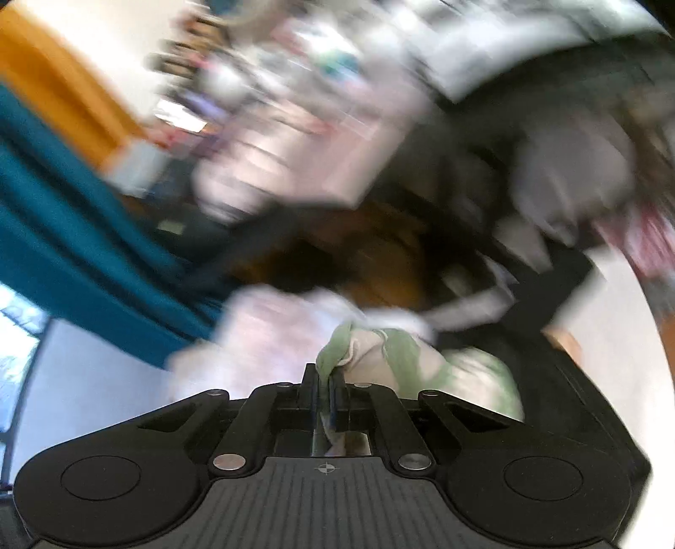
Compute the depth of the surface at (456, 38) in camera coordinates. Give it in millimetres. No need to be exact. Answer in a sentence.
Its depth is about 259 mm.
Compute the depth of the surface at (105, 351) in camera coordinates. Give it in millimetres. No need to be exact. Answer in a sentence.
Its depth is about 1788 mm.
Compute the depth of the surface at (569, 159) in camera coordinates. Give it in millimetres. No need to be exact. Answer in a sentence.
Its depth is about 437 mm.
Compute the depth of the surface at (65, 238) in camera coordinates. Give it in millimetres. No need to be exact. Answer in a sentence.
Its depth is about 442 mm.
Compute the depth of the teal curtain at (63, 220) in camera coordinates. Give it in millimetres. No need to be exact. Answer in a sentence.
Its depth is about 431 mm.
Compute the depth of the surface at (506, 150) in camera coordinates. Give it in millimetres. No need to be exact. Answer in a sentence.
Its depth is about 308 mm.
